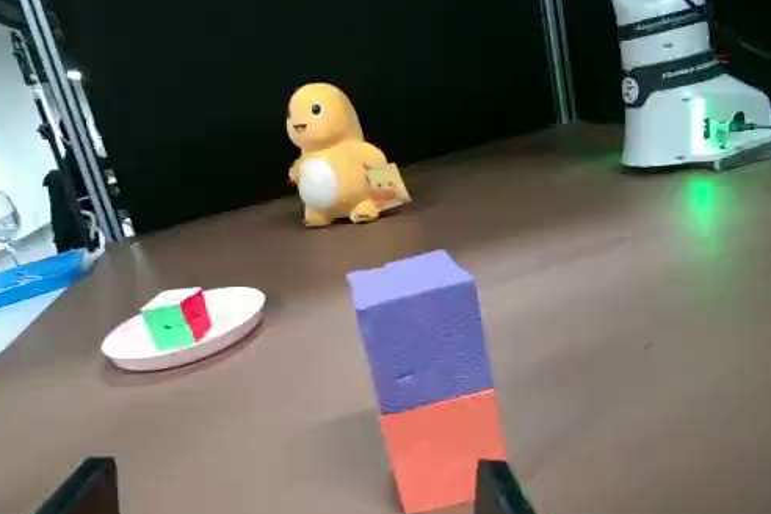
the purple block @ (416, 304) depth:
29 cm
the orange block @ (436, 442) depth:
32 cm
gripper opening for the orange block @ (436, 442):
6 cm
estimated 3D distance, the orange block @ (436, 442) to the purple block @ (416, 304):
8 cm
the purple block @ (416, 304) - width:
6 cm
